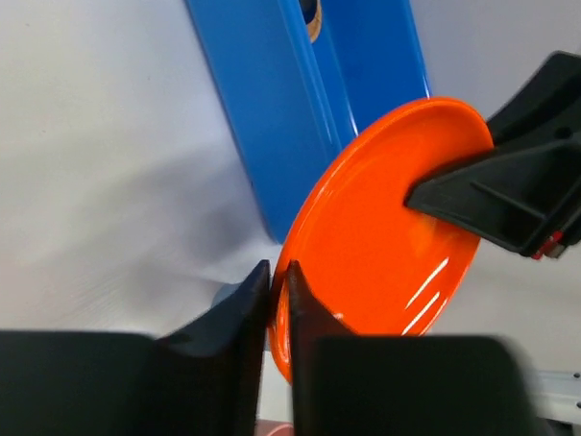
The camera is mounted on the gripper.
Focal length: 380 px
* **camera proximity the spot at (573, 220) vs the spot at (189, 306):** the spot at (573, 220)
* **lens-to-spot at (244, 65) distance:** 39.1 cm
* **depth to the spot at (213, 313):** 9.1 cm
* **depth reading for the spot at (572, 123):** 17.8 cm
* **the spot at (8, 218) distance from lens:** 26.7 cm
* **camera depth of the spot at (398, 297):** 21.8 cm
